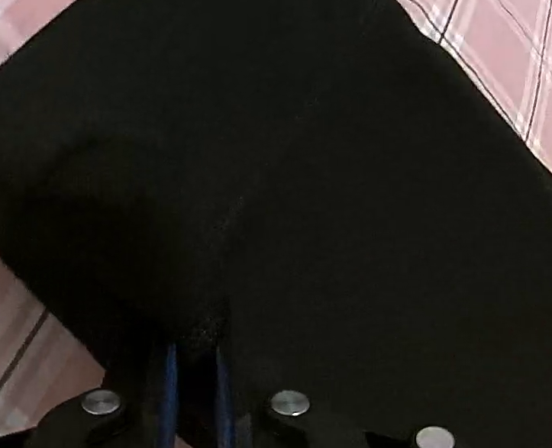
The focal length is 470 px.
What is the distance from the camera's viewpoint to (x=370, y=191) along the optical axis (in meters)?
0.173

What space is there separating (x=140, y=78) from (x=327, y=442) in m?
0.114

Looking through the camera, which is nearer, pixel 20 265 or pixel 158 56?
pixel 20 265

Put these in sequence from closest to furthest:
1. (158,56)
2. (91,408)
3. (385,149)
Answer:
(91,408) → (158,56) → (385,149)

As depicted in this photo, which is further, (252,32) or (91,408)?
(252,32)

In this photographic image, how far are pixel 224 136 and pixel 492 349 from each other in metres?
0.161

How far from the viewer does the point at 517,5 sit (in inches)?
11.71

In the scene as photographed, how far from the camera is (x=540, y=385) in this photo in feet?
0.751

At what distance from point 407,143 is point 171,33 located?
10.0 cm

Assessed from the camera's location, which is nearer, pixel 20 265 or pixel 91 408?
pixel 91 408

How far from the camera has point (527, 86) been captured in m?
0.279

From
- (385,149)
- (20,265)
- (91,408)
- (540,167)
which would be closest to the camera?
(91,408)

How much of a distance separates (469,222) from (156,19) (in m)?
0.153

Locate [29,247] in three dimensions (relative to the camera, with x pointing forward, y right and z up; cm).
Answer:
(11.4, -6.5, -0.7)

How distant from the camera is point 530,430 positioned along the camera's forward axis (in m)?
0.226

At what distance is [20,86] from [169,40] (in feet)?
0.167

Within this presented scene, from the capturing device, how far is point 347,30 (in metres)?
0.174

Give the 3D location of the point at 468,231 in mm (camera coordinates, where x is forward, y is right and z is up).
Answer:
(199, 86, -4)

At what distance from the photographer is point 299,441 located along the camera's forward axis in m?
0.073

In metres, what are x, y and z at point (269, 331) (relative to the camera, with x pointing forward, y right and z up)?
(0.158, -0.001, -0.036)

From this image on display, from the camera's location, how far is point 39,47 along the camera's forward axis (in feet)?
0.416

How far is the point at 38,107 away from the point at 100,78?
0.071 feet

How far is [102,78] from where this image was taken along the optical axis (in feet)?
0.424
